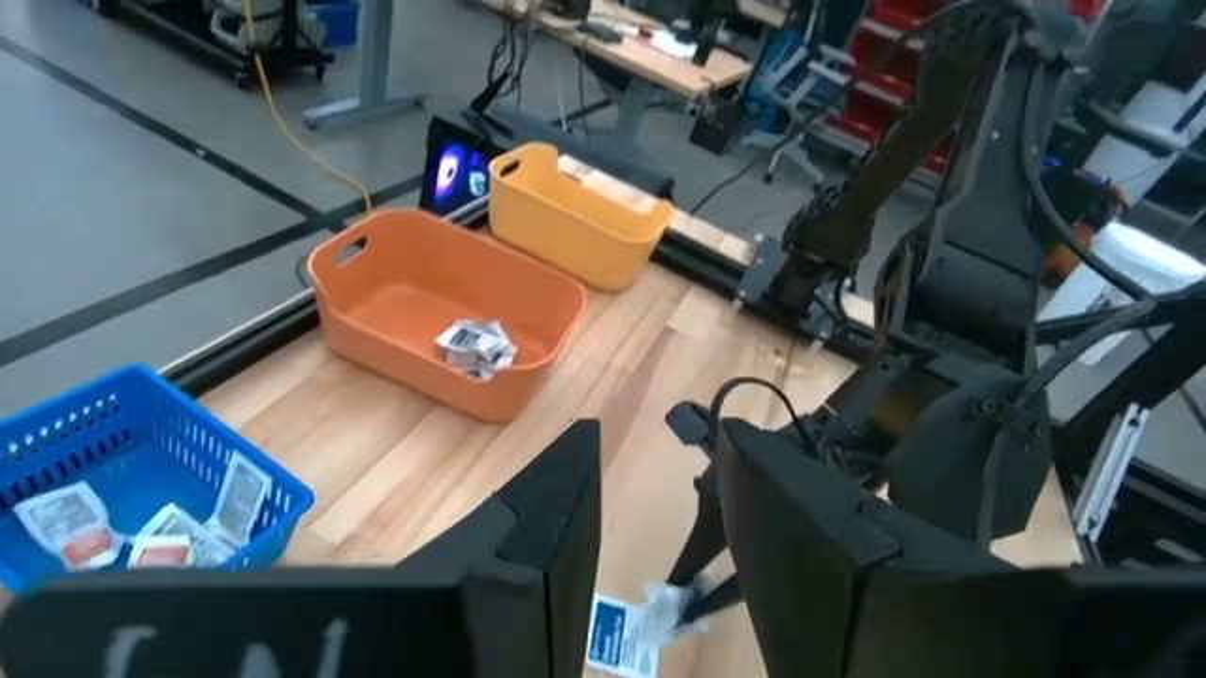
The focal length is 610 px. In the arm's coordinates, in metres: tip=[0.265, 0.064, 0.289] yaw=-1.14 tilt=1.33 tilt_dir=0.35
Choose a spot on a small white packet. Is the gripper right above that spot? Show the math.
Small white packet: at (65, 516)
Going straight down, the gripper lands: below the image
Offset right in the image ≈ -0.239 m
Offset up in the image ≈ 0.146 m
Image right, in the arm's axes = (cos(yaw), sin(yaw)) = (cos(-1.14), sin(-1.14)) = (0.418, -0.909)
Image up, in the arm's axes = (-sin(yaw), cos(yaw)) = (0.909, 0.418)
Move = offset right * image right + offset up * image up = -0.239 * (0.418, -0.909) + 0.146 * (0.909, 0.418) = (0.033, 0.278) m
Goal = tip + move = (0.265, 0.064) + (0.033, 0.278) = (0.298, 0.342) m
Length of the move = sqrt(0.033^2 + 0.278^2) = 0.280 m
Lined up (within 0.02 m)? 0.280 >= 0.02, so no
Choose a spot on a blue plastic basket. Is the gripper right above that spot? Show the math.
Blue plastic basket: at (123, 434)
Going straight down, the gripper lands: below the image
Offset right in the image ≈ -0.241 m
Offset up in the image ≈ 0.200 m
Image right, in the arm's axes = (cos(yaw), sin(yaw)) = (cos(-1.14), sin(-1.14)) = (0.418, -0.909)
Image up, in the arm's axes = (-sin(yaw), cos(yaw)) = (0.909, 0.418)
Move = offset right * image right + offset up * image up = -0.241 * (0.418, -0.909) + 0.200 * (0.909, 0.418) = (0.081, 0.303) m
Goal = tip + move = (0.265, 0.064) + (0.081, 0.303) = (0.346, 0.367) m
Length of the move = sqrt(0.081^2 + 0.303^2) = 0.314 m
Lined up (within 0.02 m)? 0.314 >= 0.02, so no
